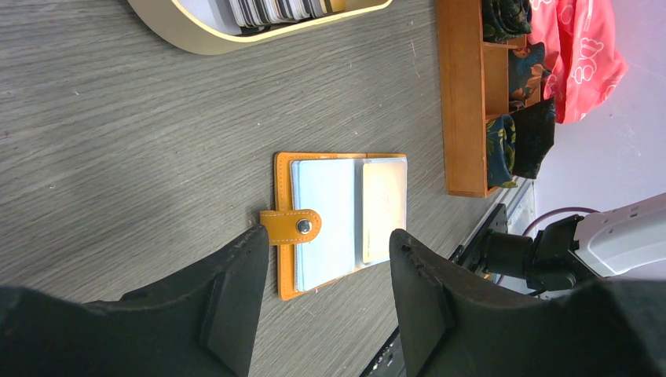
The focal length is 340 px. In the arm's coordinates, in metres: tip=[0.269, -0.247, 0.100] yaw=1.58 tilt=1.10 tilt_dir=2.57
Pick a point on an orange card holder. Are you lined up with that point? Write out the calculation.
Orange card holder: at (280, 220)
Where the gripper would land if lowered straight down: (226, 217)
Error right in the image: about 0.026 m
Error up in the image: about -0.002 m
Image right, in the arm's axes = (cos(yaw), sin(yaw)) = (cos(1.58), sin(1.58)) = (-0.009, 1.000)
Image up, in the arm's axes = (-sin(yaw), cos(yaw)) = (-1.000, -0.009)
Move = error right * image right + error up * image up = 0.026 * (-0.009, 1.000) + (-0.002) * (-1.000, -0.009) = (0.002, 0.026) m
New position = tip + move = (0.269, -0.247) + (0.002, 0.026) = (0.271, -0.221) m
Length of the move = sqrt(0.002^2 + 0.026^2) = 0.026 m
Lined up (within 0.02 m)? 0.026 >= 0.02, so no
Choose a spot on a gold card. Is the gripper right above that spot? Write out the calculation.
Gold card: at (385, 174)
Where the gripper would land if lowered straight down: (226, 217)
Error right in the image: about 0.141 m
Error up in the image: about 0.027 m
Image right, in the arm's axes = (cos(yaw), sin(yaw)) = (cos(1.58), sin(1.58)) = (-0.009, 1.000)
Image up, in the arm's axes = (-sin(yaw), cos(yaw)) = (-1.000, -0.009)
Move = error right * image right + error up * image up = 0.141 * (-0.009, 1.000) + 0.027 * (-1.000, -0.009) = (-0.028, 0.141) m
New position = tip + move = (0.269, -0.247) + (-0.028, 0.141) = (0.241, -0.106) m
Length of the move = sqrt((-0.028)^2 + 0.141^2) = 0.144 m
Lined up (within 0.02 m)? 0.144 >= 0.02, so no
